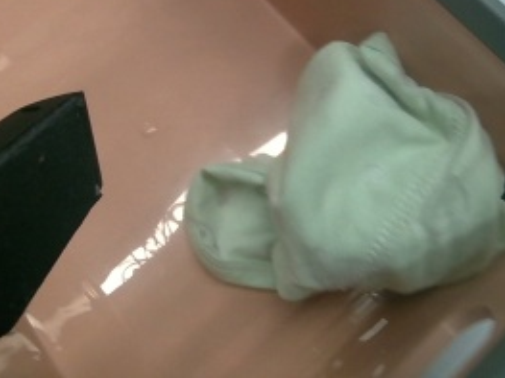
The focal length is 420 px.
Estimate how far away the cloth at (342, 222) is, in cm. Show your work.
Physical size ≈ 9.0 cm
Endpoints: (276, 290), (463, 100)
Apparent size = √((463 - 276)² + (290 - 100)²) = 267 px
Depth = focal length × physical size / apparent size = 420 × 9.0 / 267 = 14.2 cm
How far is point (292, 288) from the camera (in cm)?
13.9
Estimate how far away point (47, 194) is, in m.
0.071
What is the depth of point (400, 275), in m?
0.130
